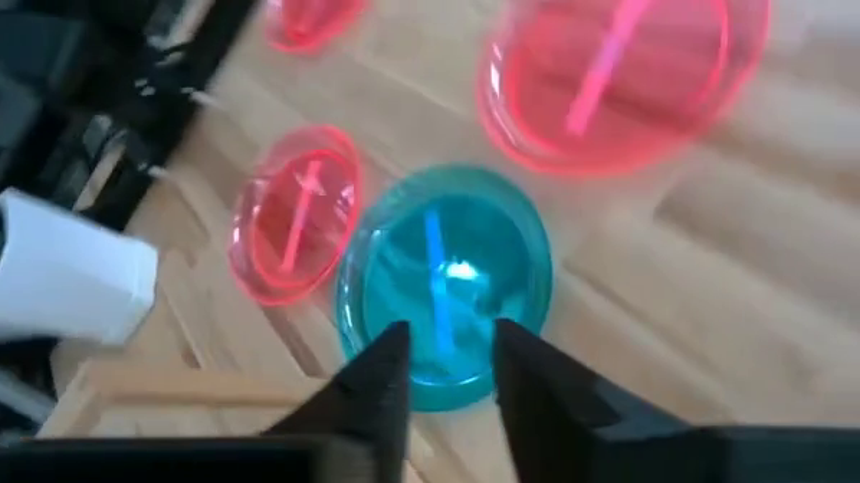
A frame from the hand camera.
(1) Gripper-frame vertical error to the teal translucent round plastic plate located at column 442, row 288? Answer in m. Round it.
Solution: down: 0.07 m
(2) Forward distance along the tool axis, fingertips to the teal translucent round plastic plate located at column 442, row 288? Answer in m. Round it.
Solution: 0.18 m
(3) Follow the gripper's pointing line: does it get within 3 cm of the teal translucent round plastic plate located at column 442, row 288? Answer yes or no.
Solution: no
